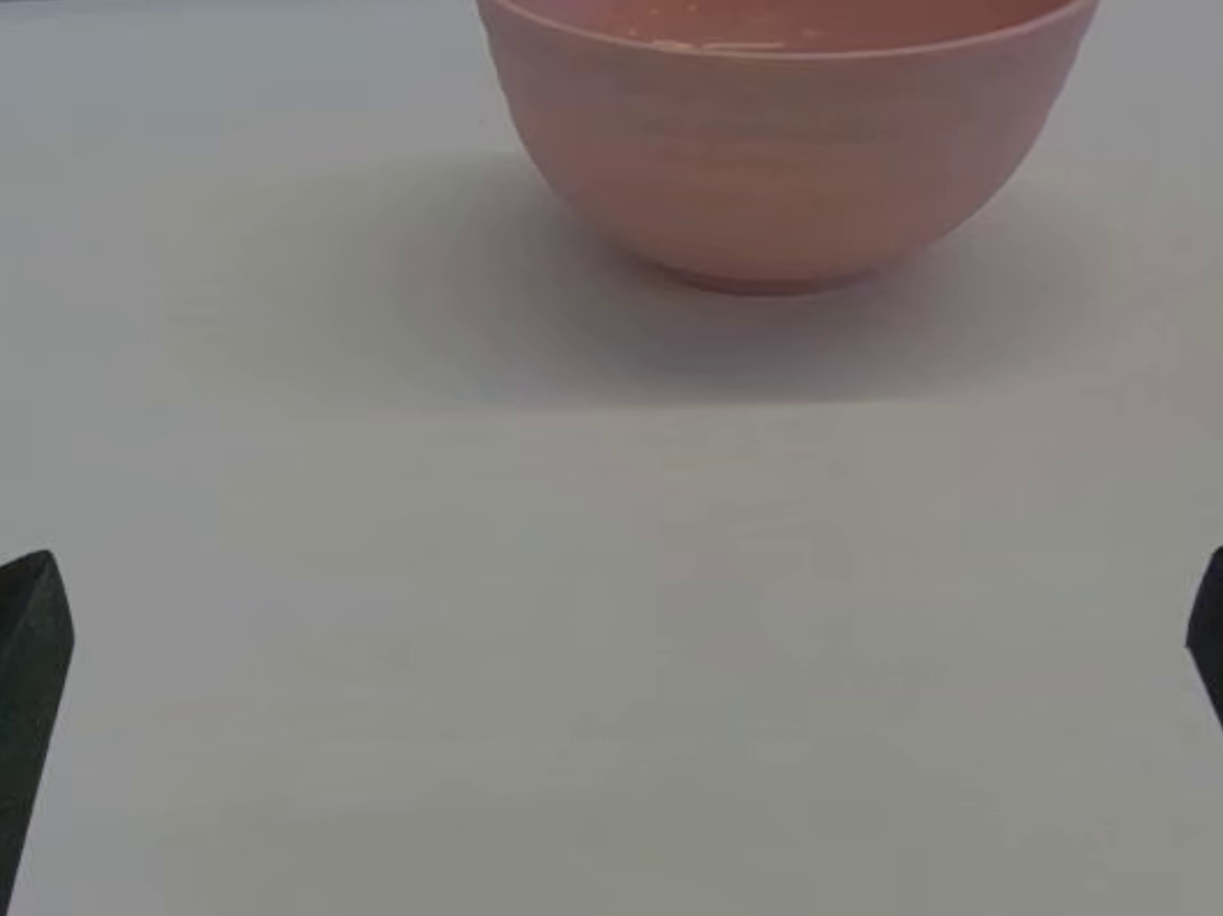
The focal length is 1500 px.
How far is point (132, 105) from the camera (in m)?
0.49
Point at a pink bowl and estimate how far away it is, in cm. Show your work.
Location: (840, 128)
Endpoints: (500, 83), (1062, 83)
Span in pixels = 1062 - 500 = 562 px
Physical span ≈ 12.7 cm
Depth = focal length * physical span / span in pixels = 1500 * 12.7 / 562 = 33.9 cm
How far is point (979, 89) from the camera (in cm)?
31.6
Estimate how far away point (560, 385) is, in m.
0.35
